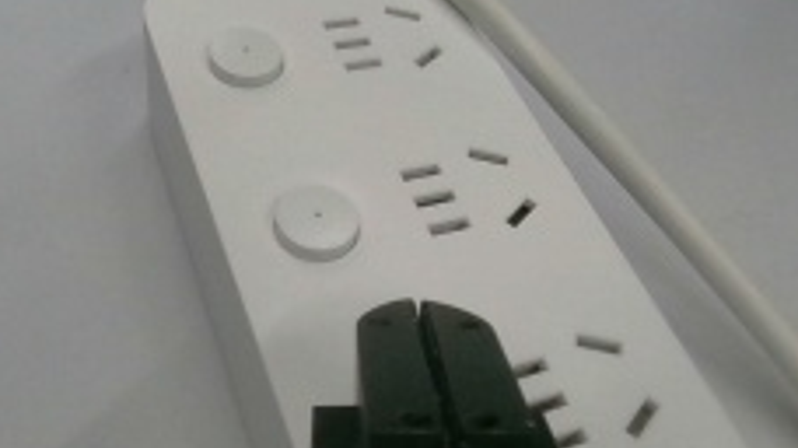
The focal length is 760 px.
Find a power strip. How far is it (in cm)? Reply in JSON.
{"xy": [372, 187], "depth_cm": 13.5}
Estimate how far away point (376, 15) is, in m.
0.16
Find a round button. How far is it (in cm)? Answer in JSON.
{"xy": [316, 218], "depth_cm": 12.7}
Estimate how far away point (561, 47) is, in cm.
20.8
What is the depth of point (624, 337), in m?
0.12
